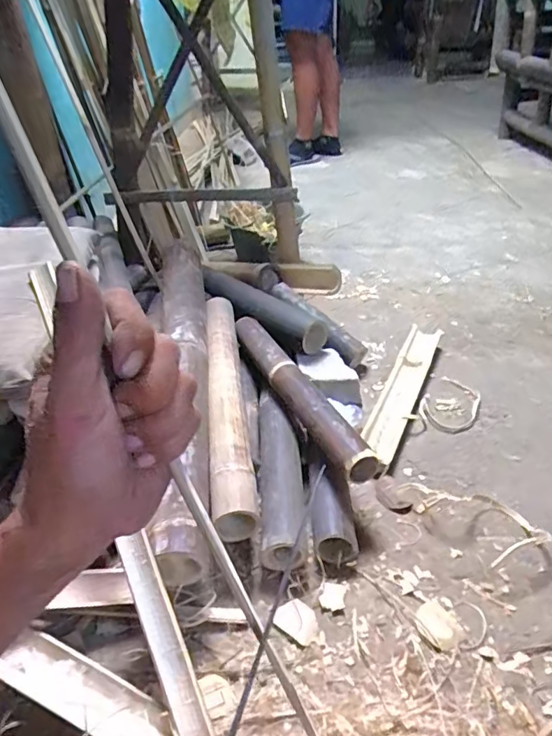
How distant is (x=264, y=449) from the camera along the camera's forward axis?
0.873m

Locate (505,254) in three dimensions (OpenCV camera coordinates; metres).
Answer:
(0.663, -0.328, 1.534)

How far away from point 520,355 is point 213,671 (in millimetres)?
897

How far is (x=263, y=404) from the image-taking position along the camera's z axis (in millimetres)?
971

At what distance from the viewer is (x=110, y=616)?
27.24 inches

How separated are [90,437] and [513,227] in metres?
1.716

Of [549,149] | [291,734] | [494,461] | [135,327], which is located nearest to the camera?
[135,327]

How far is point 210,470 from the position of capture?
0.753 meters

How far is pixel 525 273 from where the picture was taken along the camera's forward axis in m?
1.453

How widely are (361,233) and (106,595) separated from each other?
4.343ft

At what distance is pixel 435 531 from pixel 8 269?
2.509 ft

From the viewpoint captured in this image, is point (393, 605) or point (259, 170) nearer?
point (393, 605)

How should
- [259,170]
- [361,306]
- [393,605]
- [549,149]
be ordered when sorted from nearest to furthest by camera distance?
[393,605]
[361,306]
[549,149]
[259,170]

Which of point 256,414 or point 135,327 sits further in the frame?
point 256,414

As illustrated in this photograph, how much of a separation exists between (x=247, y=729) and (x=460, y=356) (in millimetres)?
834

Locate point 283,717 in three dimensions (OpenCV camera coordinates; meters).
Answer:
(0.008, 0.397, 0.603)

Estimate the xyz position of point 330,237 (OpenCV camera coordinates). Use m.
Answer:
(0.168, -0.405, 1.643)

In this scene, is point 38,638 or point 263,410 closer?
point 38,638

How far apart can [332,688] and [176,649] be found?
19.0 cm

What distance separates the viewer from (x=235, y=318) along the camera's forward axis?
106.9 centimetres

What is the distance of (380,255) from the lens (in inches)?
63.74

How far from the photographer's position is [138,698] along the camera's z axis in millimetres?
600

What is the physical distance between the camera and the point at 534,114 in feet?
7.789
